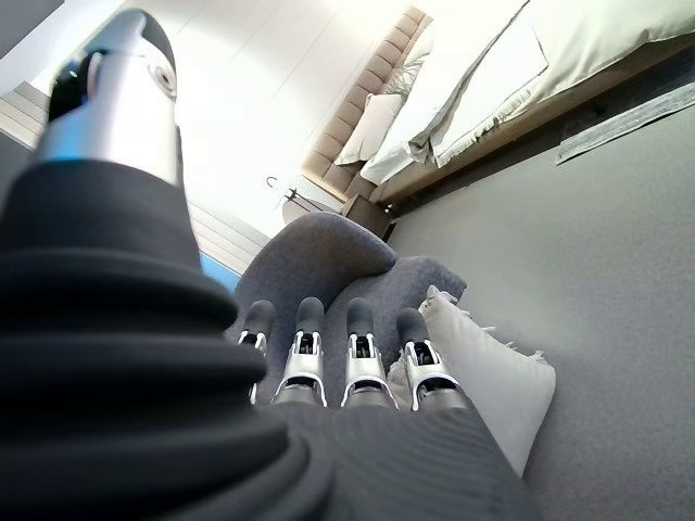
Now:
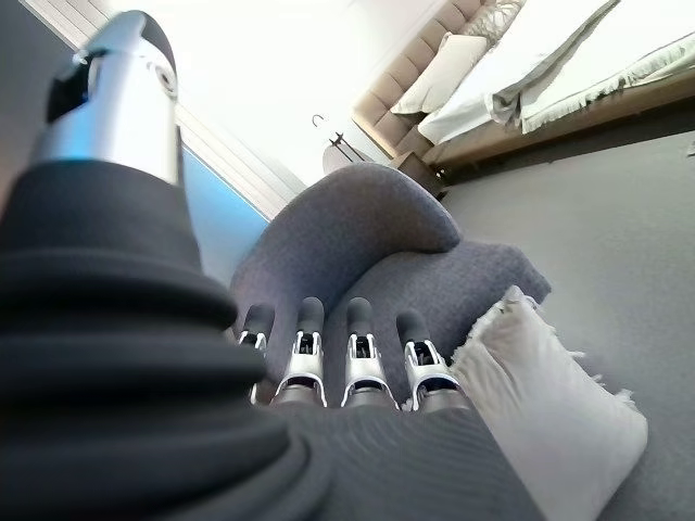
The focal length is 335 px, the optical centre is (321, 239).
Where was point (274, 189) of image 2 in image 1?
[240, 246]
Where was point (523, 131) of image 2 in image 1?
[439, 166]
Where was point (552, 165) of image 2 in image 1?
[469, 188]
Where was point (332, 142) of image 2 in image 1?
[288, 197]
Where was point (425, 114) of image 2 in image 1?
[363, 162]
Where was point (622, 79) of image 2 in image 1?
[495, 118]
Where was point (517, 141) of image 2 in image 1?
[437, 174]
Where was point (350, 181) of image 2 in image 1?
[303, 229]
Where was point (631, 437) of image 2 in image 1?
[543, 384]
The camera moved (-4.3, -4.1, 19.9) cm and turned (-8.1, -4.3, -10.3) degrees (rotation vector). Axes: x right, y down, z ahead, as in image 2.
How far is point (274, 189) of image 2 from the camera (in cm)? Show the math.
In image 1: (240, 246)
Lens distortion: small
With the camera's turn undone = (240, 246) rotated by (8.1, 4.3, 10.3) degrees = (270, 187)
Shift in x = 270 − 274 = -4 px, too small to triangulate
Depth ≈ 241.2 cm
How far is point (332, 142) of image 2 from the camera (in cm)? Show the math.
In image 1: (288, 197)
Lens distortion: small
With the camera's turn undone = (288, 197) rotated by (8.1, 4.3, 10.3) degrees = (325, 145)
Shift in x = 325 − 332 = -7 px, too small to triangulate
Depth ≈ 242.0 cm
